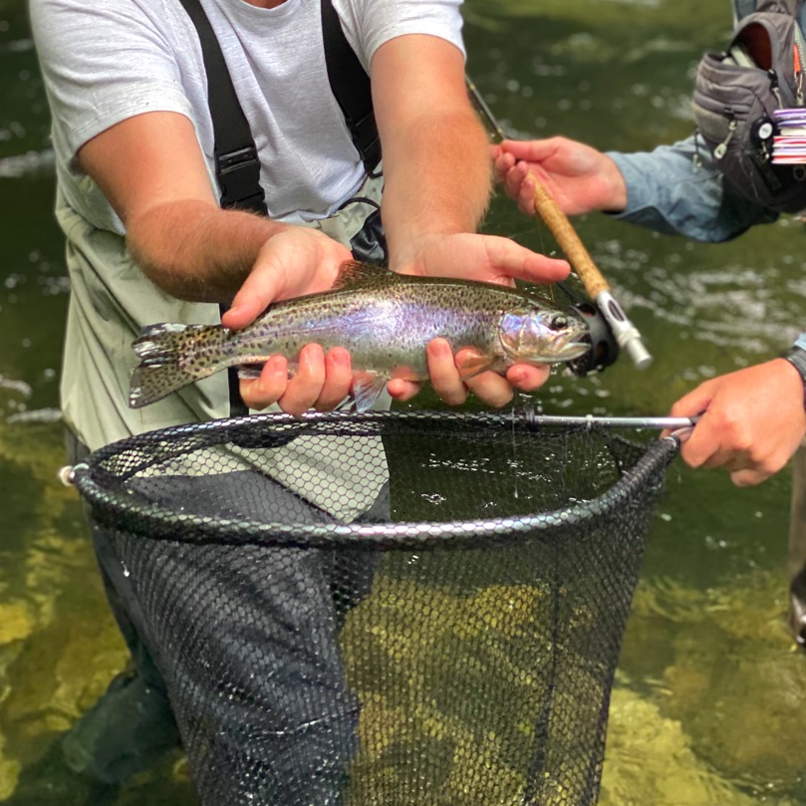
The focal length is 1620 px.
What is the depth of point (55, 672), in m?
3.609
